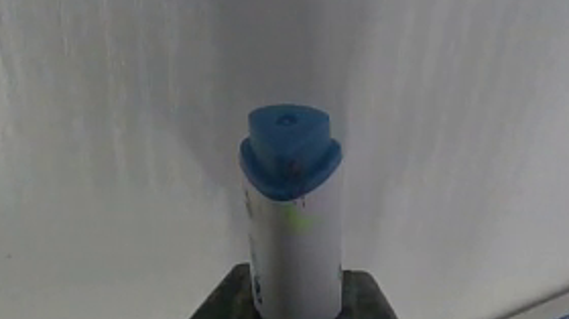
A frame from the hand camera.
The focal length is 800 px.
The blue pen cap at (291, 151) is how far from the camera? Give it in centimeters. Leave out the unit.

10.2

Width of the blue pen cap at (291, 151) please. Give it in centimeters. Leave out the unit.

1.3

